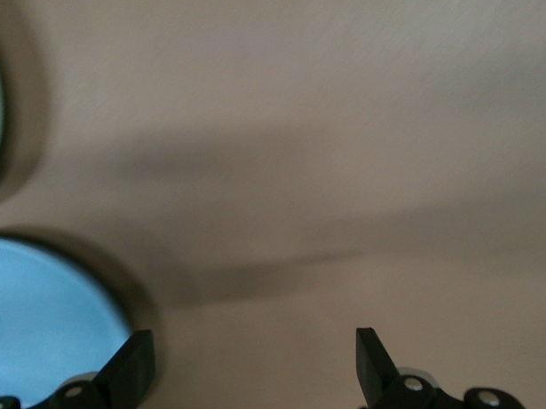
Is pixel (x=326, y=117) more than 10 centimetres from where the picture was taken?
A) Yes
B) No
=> A)
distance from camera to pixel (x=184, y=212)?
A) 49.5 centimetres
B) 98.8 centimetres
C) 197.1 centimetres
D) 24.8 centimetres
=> D)
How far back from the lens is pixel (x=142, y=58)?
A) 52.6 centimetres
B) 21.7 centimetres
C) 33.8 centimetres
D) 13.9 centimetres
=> B)
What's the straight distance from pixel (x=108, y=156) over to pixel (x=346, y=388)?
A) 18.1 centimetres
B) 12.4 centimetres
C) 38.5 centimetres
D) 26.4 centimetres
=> D)
